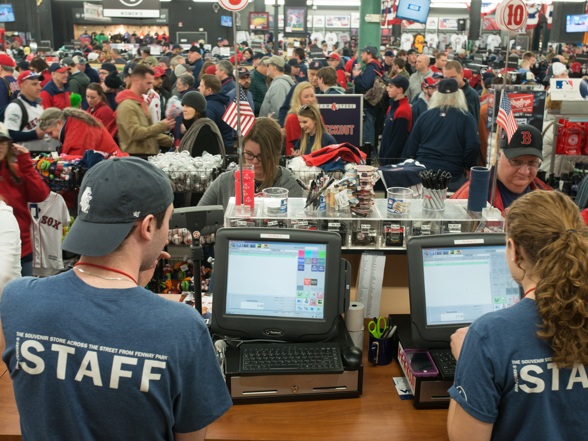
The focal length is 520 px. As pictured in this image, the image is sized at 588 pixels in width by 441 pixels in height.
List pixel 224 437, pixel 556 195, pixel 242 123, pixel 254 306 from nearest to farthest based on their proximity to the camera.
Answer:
pixel 556 195 < pixel 224 437 < pixel 254 306 < pixel 242 123

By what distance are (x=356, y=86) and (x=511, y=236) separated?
28.4 feet

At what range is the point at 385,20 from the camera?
15.7 meters

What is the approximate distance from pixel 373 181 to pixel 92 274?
1.41 m

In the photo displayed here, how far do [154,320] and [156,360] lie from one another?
94mm

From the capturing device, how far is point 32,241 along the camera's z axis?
4.39m

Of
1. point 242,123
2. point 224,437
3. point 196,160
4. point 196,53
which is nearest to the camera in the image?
point 224,437

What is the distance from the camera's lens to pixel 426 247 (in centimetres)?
200

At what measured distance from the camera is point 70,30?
28.3 meters

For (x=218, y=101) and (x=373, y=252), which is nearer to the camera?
(x=373, y=252)

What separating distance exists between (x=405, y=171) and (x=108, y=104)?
4.82 metres

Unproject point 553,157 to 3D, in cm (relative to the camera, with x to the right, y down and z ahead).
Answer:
(326, -79, 649)

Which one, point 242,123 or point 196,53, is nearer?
point 242,123

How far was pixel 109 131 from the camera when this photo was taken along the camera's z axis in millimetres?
5955

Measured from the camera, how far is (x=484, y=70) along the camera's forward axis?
11490mm

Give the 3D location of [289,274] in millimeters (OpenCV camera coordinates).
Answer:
(-17, 214, 2041)

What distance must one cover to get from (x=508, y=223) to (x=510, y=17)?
87.8 inches

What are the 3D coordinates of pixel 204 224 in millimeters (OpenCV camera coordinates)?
(-358, 17, 2081)

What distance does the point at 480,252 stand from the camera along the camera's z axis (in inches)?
79.9

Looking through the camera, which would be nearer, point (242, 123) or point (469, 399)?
point (469, 399)

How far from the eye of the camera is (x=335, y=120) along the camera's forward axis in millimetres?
6900

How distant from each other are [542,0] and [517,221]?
2510cm

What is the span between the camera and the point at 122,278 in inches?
50.3
